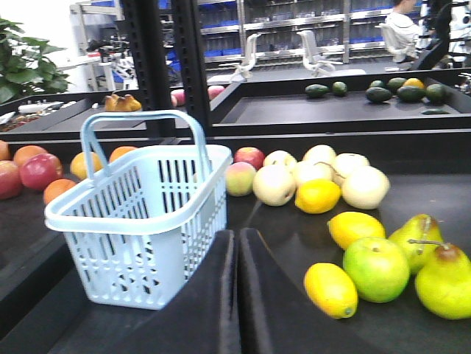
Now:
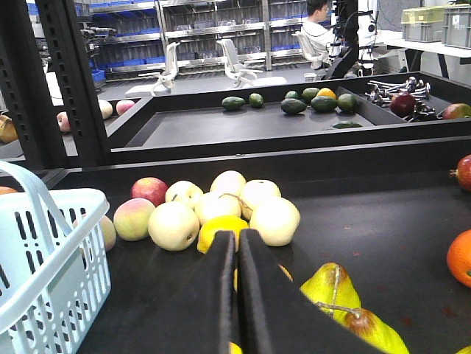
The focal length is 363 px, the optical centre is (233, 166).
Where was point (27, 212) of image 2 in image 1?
[167, 160]
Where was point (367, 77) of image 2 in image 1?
[458, 69]
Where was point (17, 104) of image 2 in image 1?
[144, 81]
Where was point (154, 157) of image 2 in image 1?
[250, 132]
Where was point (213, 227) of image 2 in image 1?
[310, 187]
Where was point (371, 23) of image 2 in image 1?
[466, 15]
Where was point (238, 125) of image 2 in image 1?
[322, 110]
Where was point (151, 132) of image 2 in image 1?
[240, 113]
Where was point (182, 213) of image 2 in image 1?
[283, 174]
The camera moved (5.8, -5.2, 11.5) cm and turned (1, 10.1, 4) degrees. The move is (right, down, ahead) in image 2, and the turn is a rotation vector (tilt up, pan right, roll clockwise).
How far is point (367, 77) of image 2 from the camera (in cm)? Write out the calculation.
Match in image 1: (458, 69)
Lens distortion: small
Corrected for the turn = (458, 69) rotated by (-1, -10.1, -4) degrees = (370, 72)
Disparity in y = 72 - 77 = -5 px, too small to triangulate
Depth: about 156.5 cm
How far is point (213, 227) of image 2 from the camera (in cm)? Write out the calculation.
Match in image 1: (310, 187)
Lens distortion: small
Corrected for the turn = (310, 187) rotated by (-1, -10.1, -4) degrees = (246, 190)
Disparity in y = 190 - 227 = -37 px
Pixels from centre = 190 - 166 = 24 px
Depth = (focal length * move down - pixels from centre * move ahead) / disparity = (363 * (-5.2) - 24 * 11.5) / (-37) = (-1887.6 - 276) / (-37) = -2163.6 / (-37) = 58.5 cm
